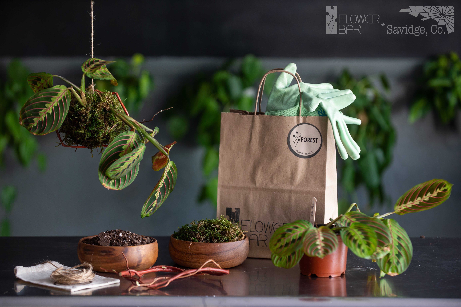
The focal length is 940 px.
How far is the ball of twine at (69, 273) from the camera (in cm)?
177.6
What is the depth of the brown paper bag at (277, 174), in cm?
199.7
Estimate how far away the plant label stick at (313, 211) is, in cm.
194.2
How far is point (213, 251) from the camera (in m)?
1.89
